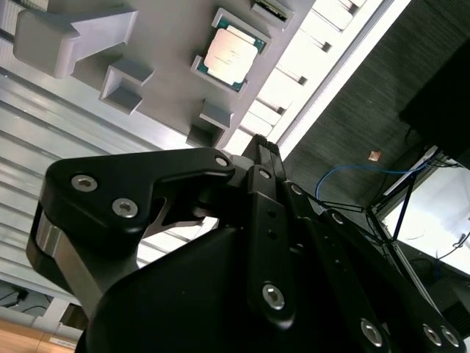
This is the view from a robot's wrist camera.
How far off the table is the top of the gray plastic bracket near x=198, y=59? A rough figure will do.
2cm
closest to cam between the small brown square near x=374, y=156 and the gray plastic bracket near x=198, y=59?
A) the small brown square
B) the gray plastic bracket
B
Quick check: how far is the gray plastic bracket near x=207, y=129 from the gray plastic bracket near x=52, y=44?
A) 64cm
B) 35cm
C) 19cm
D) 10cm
C
